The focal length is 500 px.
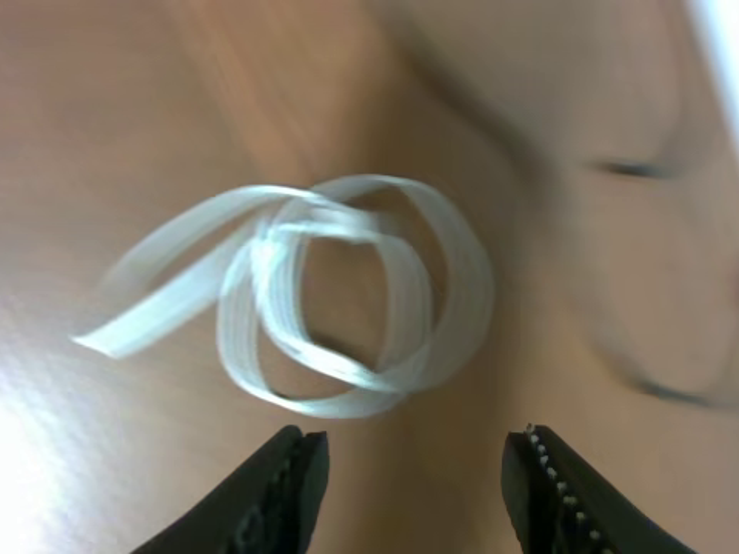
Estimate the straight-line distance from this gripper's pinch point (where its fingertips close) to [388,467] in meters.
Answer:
0.174

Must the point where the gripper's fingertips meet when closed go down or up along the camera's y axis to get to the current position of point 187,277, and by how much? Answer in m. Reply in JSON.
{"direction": "up", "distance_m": 0.034}

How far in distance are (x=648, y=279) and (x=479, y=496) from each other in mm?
185

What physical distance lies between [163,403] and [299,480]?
0.488ft

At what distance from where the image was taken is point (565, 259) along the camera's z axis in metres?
0.300

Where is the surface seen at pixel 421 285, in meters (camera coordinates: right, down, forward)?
(0.028, 0.004, 0.264)

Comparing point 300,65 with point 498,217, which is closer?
point 300,65

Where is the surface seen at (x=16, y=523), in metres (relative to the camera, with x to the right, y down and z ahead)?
(-0.134, 0.094, 0.203)

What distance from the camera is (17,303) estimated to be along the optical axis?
0.204m

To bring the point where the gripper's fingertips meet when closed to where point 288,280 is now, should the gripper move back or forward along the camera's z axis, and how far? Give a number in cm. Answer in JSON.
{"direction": "forward", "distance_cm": 14.5}

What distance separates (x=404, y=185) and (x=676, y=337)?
23.2 cm

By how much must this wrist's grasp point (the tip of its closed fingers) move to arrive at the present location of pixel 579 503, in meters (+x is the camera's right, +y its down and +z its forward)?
(0.020, -0.004, -0.032)

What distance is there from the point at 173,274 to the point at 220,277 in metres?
0.019

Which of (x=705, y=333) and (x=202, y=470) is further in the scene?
(x=705, y=333)

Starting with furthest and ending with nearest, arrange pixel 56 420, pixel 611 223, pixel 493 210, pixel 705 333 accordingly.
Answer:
pixel 705 333
pixel 611 223
pixel 493 210
pixel 56 420

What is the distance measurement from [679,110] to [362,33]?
0.794ft

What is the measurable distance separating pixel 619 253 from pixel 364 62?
20.1 centimetres

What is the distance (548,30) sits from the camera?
297 millimetres

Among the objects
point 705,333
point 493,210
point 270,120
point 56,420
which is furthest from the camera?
point 705,333

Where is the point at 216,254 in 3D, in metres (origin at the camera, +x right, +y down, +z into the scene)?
(-0.067, -0.010, 0.229)

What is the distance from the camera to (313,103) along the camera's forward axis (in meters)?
0.245

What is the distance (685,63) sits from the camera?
341mm

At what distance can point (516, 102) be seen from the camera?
11.31 inches

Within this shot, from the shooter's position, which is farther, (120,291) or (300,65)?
(300,65)

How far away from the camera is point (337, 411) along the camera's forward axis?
24.7 centimetres

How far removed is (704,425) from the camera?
0.345m

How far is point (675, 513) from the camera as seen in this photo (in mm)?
333
